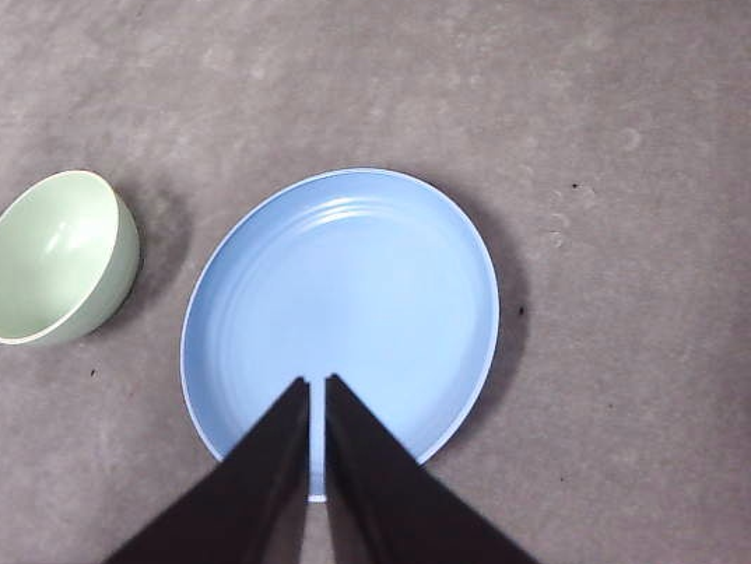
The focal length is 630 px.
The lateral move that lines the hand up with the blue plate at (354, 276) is 2.5 cm right.
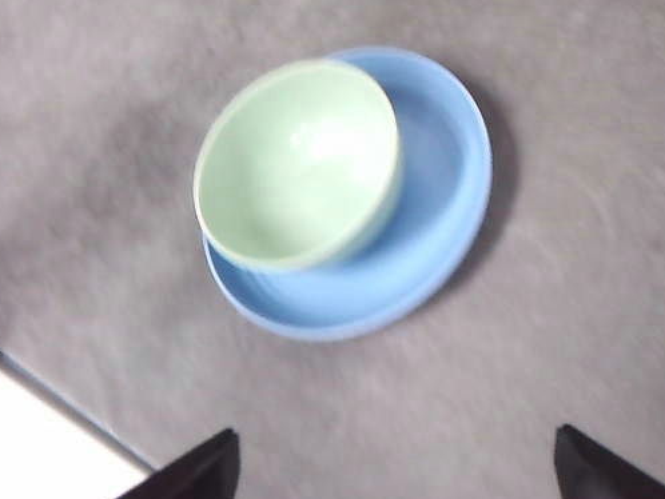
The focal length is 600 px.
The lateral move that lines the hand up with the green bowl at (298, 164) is 6.6 cm left.
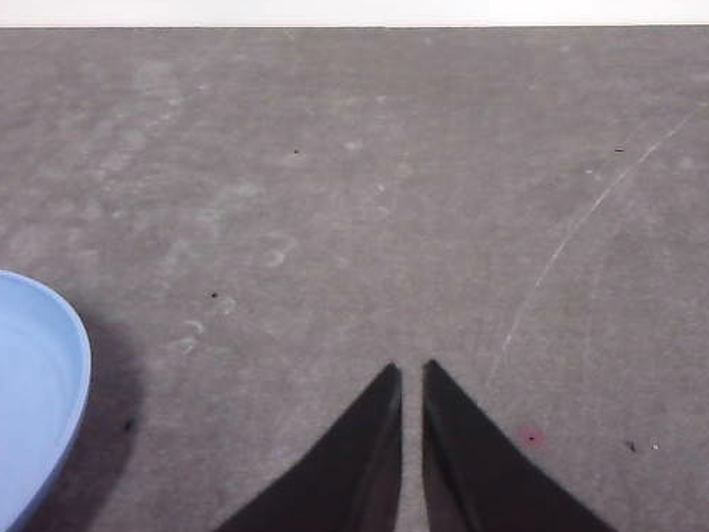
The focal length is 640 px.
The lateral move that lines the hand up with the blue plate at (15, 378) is 16.8 cm left.
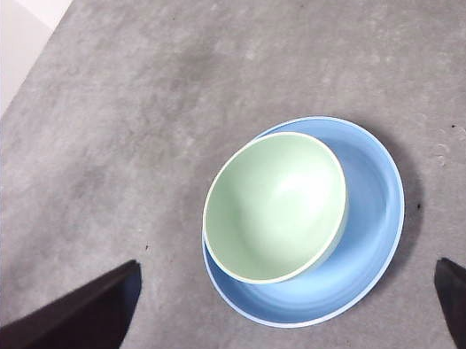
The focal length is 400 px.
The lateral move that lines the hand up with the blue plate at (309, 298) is 1.8 cm right.
